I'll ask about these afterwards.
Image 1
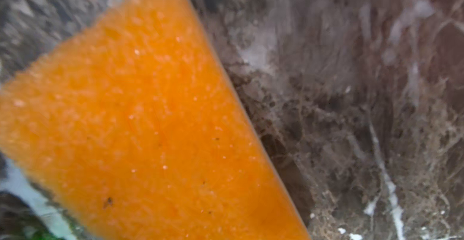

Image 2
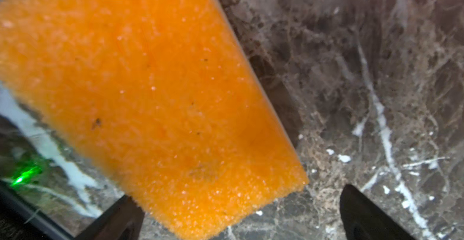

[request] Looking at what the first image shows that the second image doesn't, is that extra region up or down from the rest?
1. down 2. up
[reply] 2
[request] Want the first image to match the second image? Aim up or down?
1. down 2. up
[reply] 1
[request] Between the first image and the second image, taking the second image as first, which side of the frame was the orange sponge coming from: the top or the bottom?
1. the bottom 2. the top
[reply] 2
